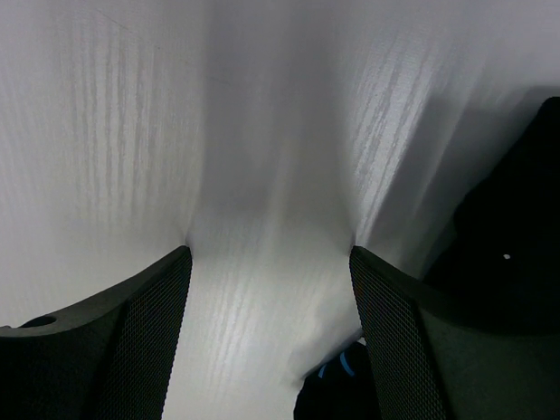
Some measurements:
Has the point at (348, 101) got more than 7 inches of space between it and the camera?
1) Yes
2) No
2

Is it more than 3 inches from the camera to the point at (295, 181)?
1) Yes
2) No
1

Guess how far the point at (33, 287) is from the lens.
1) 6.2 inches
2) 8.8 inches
1

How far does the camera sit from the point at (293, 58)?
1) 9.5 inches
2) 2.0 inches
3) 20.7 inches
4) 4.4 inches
4

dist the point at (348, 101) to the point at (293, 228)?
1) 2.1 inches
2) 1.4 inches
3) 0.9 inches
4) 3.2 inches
1

